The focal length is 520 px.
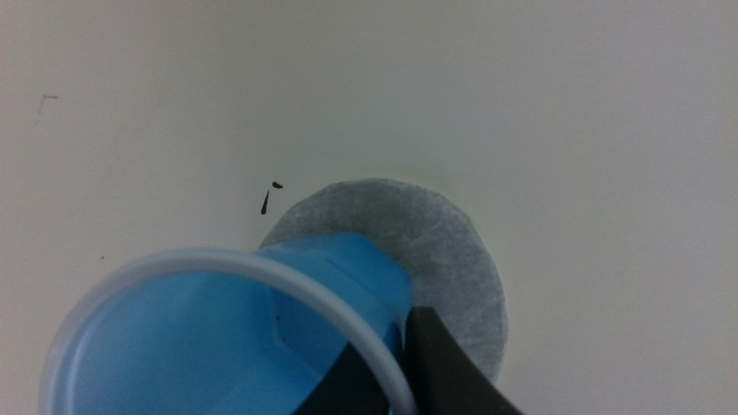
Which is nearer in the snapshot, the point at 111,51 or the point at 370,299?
the point at 370,299

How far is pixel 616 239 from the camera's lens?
0.15m

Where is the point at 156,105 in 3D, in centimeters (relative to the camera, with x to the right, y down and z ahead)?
(-7.9, -4.0, 20.2)

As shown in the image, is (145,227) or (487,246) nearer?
(487,246)

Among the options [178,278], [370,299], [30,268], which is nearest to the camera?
[370,299]

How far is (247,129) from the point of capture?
0.622 ft

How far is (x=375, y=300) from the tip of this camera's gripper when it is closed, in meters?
0.04

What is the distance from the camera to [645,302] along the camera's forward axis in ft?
0.48

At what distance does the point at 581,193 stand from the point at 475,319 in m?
0.05

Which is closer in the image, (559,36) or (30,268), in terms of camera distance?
(559,36)

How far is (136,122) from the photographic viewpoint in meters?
0.20

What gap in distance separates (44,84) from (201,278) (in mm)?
120

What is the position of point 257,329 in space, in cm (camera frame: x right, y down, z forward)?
(-3.1, 3.6, 15.8)

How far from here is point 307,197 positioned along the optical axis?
0.18 metres

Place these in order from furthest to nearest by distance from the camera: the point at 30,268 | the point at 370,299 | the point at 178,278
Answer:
the point at 30,268, the point at 178,278, the point at 370,299

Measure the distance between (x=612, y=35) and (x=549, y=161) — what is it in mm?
43

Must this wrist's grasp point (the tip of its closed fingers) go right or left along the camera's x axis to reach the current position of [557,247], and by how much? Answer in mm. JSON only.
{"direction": "right", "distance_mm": 51}

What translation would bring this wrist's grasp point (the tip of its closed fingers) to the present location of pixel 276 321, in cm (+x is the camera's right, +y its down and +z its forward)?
(-3.3, 0.2, 4.0)

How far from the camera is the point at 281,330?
15.8 centimetres

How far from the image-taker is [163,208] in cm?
19.5

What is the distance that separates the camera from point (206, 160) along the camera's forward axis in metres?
0.19

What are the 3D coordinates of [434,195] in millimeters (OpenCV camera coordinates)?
(23, -5, 164)

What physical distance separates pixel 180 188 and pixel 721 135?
17.6 cm

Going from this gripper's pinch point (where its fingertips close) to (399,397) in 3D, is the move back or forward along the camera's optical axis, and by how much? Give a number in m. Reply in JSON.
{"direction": "back", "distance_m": 0.032}

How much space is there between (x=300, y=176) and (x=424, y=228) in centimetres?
4.8

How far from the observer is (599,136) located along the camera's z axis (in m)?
0.16

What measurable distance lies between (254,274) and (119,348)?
5.3 centimetres
